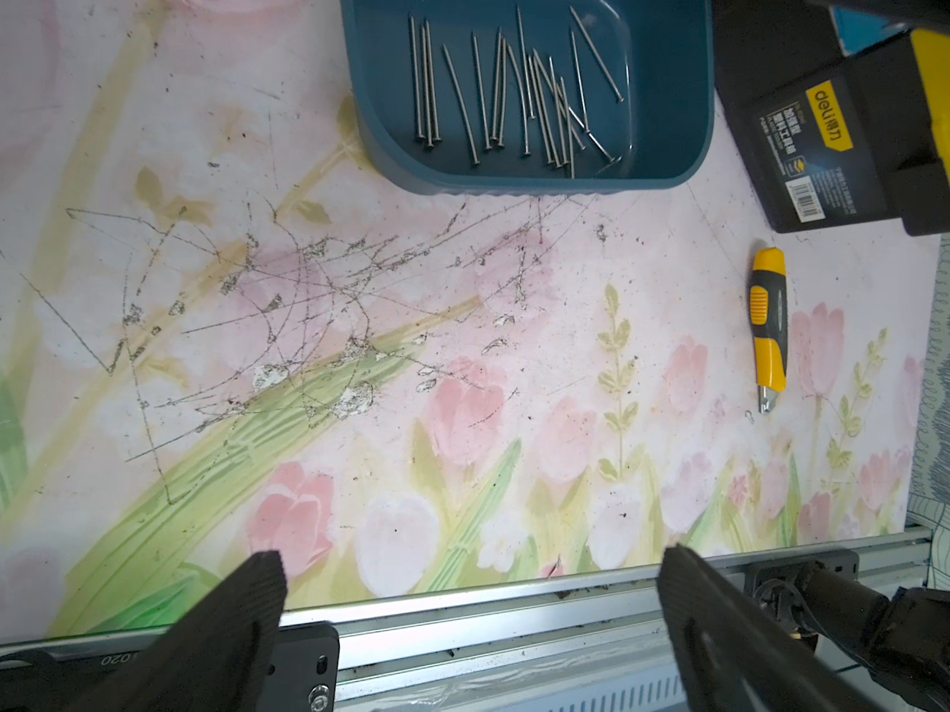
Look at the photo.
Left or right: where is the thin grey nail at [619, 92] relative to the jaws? Right.
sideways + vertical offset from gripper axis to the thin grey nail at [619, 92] 4.7 inches to the right / 4.5 inches up.
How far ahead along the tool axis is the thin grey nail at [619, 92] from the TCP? Approximately 12.2 inches.
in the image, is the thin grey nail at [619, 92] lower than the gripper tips No.
